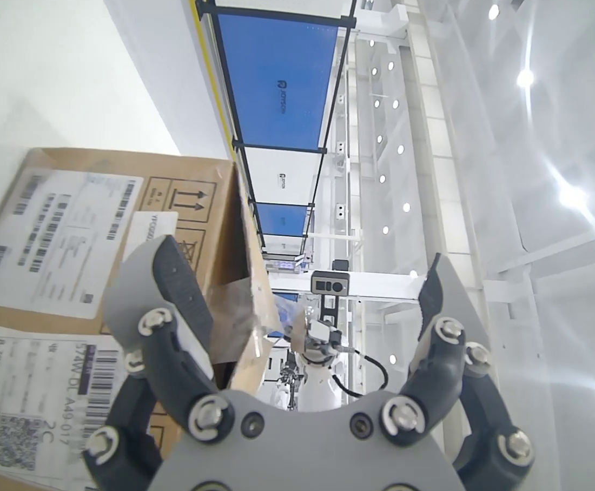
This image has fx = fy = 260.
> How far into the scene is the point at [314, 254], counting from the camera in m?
6.79 metres
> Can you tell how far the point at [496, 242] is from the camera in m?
4.59 metres
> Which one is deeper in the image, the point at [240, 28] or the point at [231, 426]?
the point at [240, 28]
